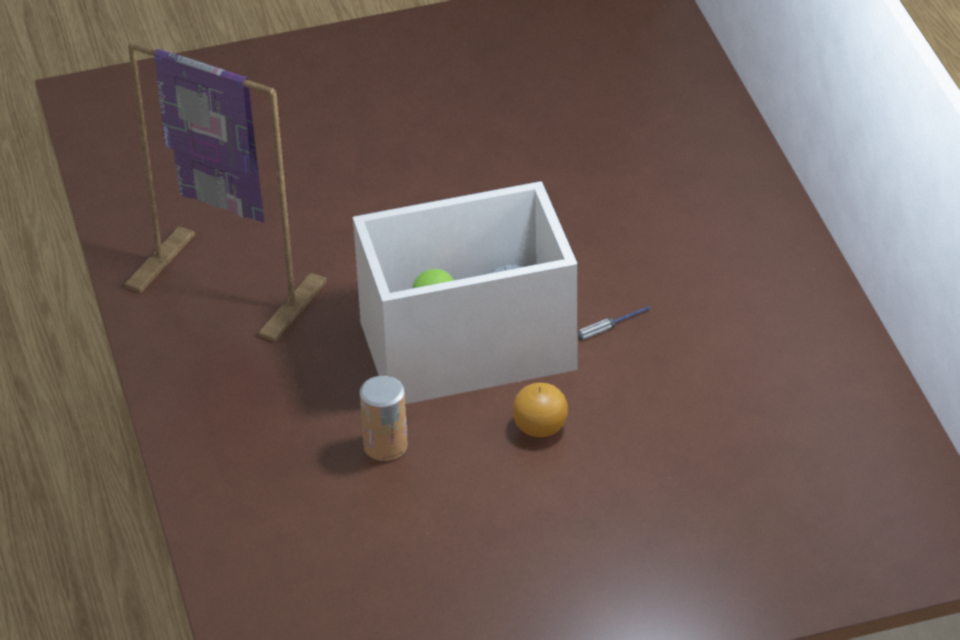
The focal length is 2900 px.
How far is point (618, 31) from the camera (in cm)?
514.8
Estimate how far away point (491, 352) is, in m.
4.438
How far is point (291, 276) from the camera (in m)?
4.576
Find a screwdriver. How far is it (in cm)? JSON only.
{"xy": [602, 326], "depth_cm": 456.2}
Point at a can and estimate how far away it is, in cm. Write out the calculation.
Position in the image: (383, 418)
Endpoints: (381, 376), (386, 460)
Apparent span = √((386 − 381)² + (460 − 376)²) = 84 px
Real span ≈ 13.2 cm
Depth = focal length × real span ÷ apparent span = 2900 × 13.2 ÷ 84 = 455.7 cm
